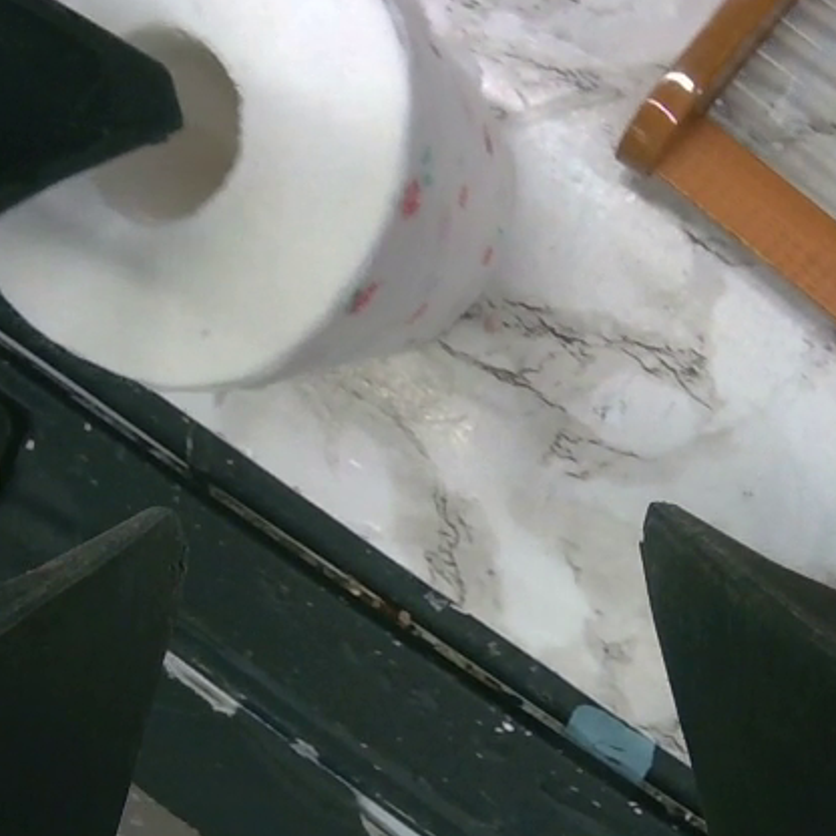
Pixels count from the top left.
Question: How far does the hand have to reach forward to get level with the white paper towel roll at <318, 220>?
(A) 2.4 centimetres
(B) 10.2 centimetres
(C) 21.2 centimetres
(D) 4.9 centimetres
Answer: (D) 4.9 centimetres

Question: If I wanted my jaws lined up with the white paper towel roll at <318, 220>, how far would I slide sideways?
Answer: 1.8 centimetres to the left

